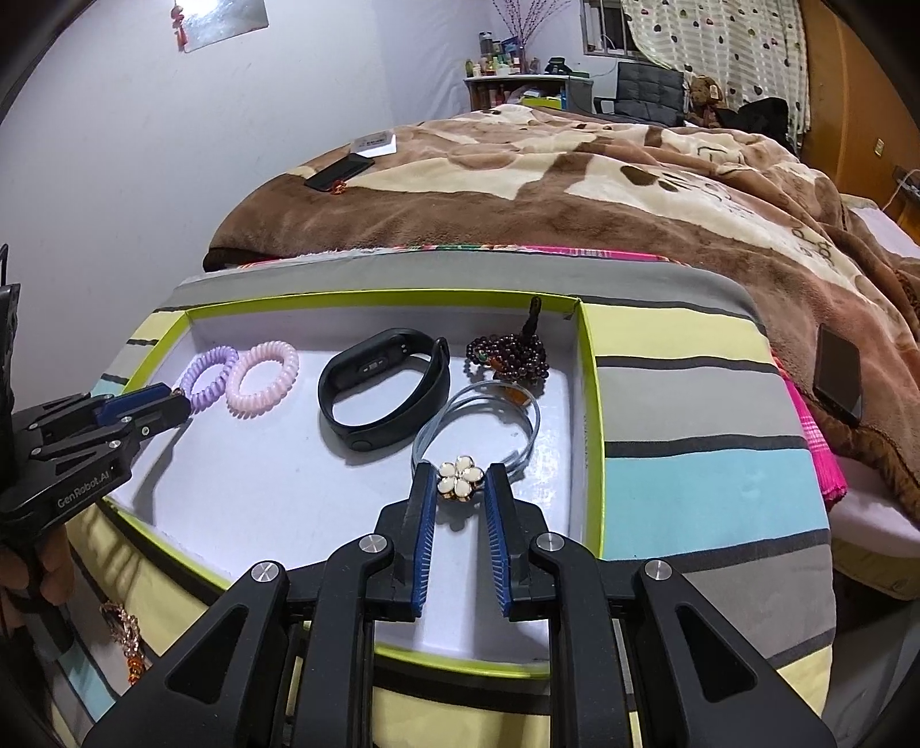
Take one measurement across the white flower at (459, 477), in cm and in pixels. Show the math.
Physical size ≈ 1.6 cm
Edge pixels: (458, 500), (462, 455)
Size in pixels = √((462 − 458)² + (500 − 455)²) = 45 px
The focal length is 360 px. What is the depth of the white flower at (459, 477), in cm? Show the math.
Depth = focal length × physical size / size in pixels = 360 × 1.6 / 45 = 12.8 cm
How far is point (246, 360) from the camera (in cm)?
19.5
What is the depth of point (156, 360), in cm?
18.7
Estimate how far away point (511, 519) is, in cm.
8.4
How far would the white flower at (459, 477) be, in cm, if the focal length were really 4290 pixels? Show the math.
Depth = focal length × physical size / size in pixels = 4290 × 1.6 / 45 = 152.5 cm
